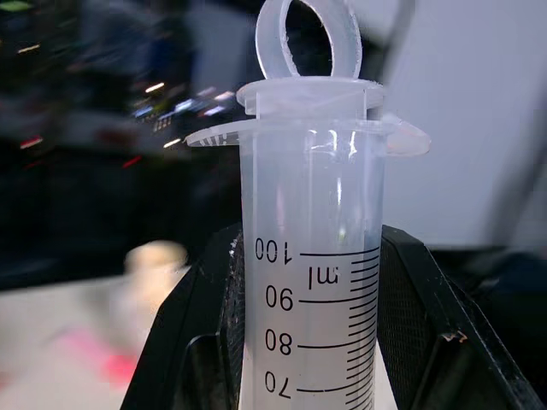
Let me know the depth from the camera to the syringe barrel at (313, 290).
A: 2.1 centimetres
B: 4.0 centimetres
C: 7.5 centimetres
C
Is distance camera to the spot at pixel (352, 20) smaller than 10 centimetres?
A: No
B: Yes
B
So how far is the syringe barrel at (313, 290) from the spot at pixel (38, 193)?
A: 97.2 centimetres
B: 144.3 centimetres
A
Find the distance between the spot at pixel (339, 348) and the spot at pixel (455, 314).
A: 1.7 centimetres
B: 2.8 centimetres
B
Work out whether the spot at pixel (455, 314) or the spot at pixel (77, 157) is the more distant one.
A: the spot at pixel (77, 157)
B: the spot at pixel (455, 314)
A
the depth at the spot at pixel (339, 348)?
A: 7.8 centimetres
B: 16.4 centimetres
A
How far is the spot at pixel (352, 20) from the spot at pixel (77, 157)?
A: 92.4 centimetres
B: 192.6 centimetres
A
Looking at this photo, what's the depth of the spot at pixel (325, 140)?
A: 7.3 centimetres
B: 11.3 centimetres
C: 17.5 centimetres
A
